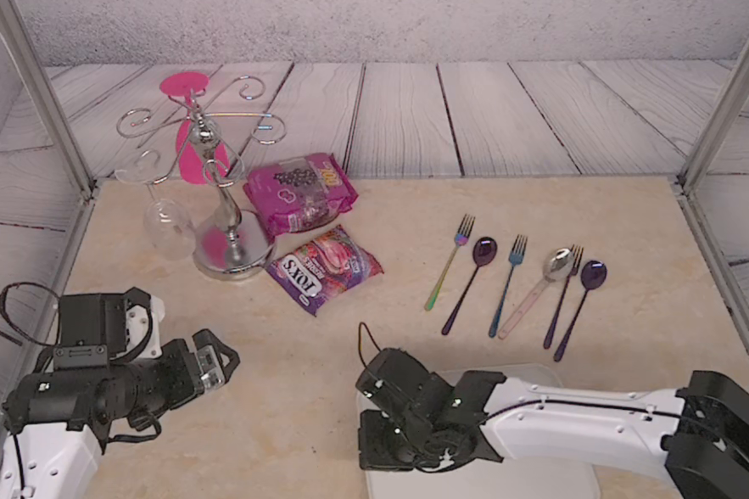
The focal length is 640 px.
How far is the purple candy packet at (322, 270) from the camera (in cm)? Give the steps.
Real size ≈ 14.3 cm
Endpoints: (286, 292), (359, 247)
Apparent size = √((359 − 286)² + (292 − 247)²) = 86 px
Distance = focal length × real size / apparent size = 640 × 14.3 / 86 = 106.4 cm
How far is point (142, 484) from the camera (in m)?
0.868
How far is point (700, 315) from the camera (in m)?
1.045
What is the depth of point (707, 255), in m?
1.143
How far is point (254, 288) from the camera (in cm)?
108.3
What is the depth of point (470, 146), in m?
1.219
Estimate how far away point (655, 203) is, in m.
1.219
